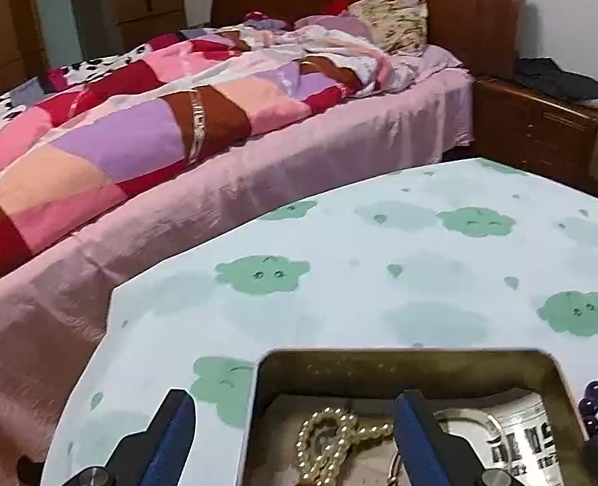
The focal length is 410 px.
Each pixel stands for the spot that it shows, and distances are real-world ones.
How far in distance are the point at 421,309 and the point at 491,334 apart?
51 mm

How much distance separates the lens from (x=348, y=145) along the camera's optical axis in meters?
1.036

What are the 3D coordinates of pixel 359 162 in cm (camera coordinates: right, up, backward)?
(16.3, 21.9, -108.7)

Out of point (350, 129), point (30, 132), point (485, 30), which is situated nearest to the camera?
point (30, 132)

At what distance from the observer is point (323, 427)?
19.0 centimetres

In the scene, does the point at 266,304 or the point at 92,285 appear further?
the point at 92,285

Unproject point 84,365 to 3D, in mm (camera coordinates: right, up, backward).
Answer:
(-405, -220, -664)

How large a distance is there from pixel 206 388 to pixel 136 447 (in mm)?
137

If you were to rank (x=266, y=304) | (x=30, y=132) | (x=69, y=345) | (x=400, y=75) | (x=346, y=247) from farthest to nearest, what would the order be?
(x=400, y=75) → (x=30, y=132) → (x=69, y=345) → (x=346, y=247) → (x=266, y=304)

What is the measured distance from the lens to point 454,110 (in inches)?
54.68

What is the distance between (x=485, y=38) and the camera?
141.2 cm

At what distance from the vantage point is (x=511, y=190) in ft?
1.220

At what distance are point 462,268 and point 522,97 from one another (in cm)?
138.7

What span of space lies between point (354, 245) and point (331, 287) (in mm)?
51

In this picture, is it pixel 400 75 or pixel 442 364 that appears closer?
pixel 442 364

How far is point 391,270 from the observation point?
291 mm

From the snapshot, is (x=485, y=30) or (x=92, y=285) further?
(x=485, y=30)

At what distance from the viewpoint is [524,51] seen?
152.2 centimetres

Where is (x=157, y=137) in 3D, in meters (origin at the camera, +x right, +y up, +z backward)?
(-0.284, 0.221, -0.778)

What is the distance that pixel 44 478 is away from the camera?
0.188 meters

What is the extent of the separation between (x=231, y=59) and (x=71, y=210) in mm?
750

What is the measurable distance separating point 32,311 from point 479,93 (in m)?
1.618

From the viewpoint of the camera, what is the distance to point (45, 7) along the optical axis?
268.1cm
